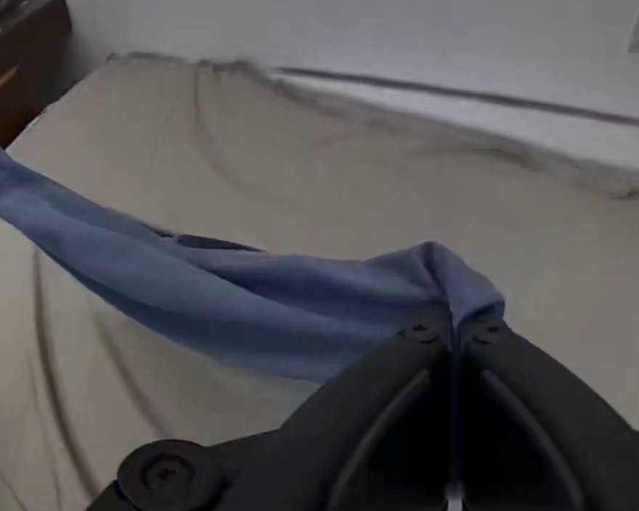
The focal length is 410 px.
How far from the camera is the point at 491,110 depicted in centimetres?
88.7

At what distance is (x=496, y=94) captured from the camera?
34.60 inches

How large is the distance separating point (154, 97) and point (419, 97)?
0.746m

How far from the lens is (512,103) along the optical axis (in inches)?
34.62

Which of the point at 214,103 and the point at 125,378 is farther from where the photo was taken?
the point at 214,103

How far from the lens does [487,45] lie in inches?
30.82

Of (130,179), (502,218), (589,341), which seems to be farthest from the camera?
(130,179)

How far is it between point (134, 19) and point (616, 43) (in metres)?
1.451

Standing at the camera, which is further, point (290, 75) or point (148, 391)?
point (290, 75)

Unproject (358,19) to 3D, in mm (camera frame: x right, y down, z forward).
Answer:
(69, -554, 873)

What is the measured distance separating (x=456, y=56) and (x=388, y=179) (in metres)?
0.361

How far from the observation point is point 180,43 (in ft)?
3.865

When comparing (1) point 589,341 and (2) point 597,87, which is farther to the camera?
(2) point 597,87

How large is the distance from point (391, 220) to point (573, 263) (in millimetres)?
331

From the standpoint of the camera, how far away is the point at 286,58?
105.6 centimetres

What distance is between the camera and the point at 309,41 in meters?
0.982

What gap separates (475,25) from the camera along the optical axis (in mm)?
757

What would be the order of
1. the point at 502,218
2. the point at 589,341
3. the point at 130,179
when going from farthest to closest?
the point at 130,179 → the point at 502,218 → the point at 589,341

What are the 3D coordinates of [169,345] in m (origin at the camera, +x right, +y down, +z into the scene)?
(-0.241, 0.150, 0.648)

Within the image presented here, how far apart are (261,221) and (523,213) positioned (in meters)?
0.485

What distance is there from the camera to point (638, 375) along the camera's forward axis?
479 millimetres

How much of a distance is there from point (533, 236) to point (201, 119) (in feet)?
2.667

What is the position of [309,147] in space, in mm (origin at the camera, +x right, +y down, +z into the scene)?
(-25, -231, 885)
